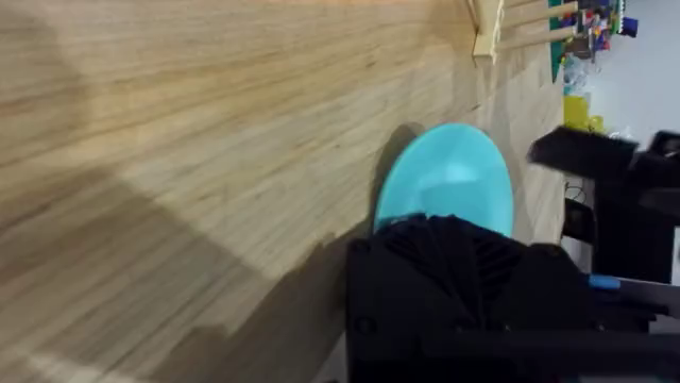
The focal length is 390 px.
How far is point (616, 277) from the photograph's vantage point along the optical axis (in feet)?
7.18

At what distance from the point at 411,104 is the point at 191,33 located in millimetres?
146

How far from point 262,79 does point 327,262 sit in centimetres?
7.7

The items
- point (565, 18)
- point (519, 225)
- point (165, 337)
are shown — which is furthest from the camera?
point (565, 18)

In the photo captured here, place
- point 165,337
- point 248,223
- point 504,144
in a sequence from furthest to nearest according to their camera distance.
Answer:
1. point 504,144
2. point 248,223
3. point 165,337

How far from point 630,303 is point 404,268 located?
2.55m

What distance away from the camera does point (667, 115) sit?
6.700ft

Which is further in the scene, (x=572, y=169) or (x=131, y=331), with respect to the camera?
(x=572, y=169)

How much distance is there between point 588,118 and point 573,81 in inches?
10.10

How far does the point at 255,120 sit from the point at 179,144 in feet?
0.10

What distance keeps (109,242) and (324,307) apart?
0.302ft

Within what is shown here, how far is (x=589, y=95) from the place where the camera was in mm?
2201

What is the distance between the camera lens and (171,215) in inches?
4.07

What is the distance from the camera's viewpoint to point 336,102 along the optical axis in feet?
0.54

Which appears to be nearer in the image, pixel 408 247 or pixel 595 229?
pixel 408 247

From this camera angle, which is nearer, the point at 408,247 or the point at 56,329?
the point at 56,329

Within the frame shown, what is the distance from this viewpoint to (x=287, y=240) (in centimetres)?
14.1

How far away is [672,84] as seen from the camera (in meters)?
2.01

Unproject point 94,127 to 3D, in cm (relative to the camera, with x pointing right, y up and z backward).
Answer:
(-5.5, 1.5, -8.7)

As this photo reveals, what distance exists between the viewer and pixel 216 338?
117 mm

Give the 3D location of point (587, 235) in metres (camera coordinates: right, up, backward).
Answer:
(0.950, -0.152, -1.469)

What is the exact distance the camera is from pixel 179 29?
104 millimetres

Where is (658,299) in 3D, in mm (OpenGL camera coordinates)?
(1721, -556, -2072)
